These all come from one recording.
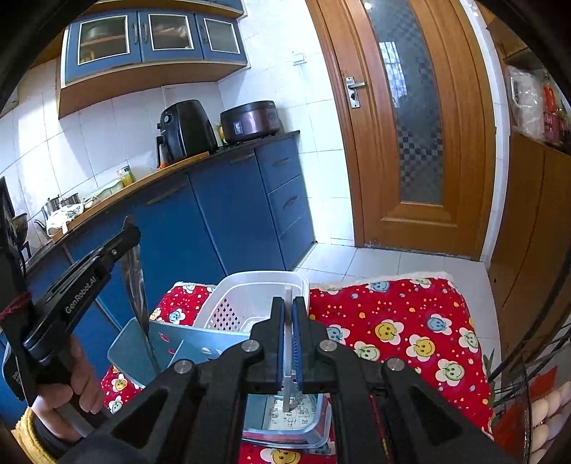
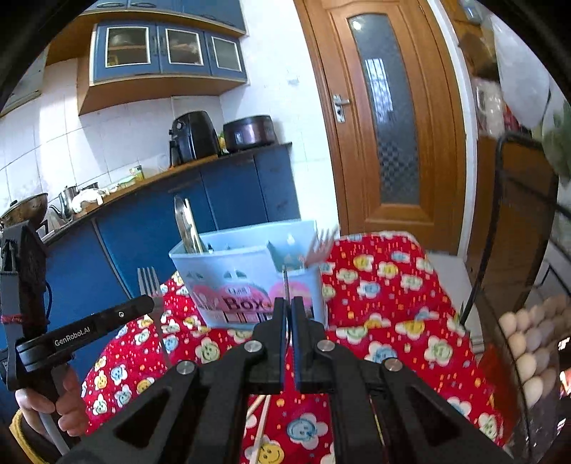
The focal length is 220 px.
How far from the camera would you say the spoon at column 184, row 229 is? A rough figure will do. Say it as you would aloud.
thirty centimetres
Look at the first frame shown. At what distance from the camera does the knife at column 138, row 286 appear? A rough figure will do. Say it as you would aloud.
seventeen centimetres
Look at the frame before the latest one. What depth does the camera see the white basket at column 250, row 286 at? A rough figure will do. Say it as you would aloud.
thirty centimetres
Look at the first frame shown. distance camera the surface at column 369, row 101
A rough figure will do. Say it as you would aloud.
eighty-eight centimetres
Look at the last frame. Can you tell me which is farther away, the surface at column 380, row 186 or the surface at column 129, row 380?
the surface at column 380, row 186
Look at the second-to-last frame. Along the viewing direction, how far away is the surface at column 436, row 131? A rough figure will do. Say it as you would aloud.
seventy-nine centimetres
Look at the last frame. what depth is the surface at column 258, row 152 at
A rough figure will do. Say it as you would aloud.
one hundred ten centimetres
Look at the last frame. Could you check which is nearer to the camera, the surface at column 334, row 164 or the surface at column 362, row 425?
the surface at column 362, row 425
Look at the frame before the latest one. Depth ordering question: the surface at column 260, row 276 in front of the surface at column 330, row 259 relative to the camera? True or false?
true
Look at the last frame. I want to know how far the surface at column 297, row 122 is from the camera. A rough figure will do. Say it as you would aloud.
one hundred twenty-six centimetres
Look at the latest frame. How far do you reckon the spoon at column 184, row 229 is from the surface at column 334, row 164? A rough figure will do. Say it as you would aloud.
one hundred twenty-one centimetres
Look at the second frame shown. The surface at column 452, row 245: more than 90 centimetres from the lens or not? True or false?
true
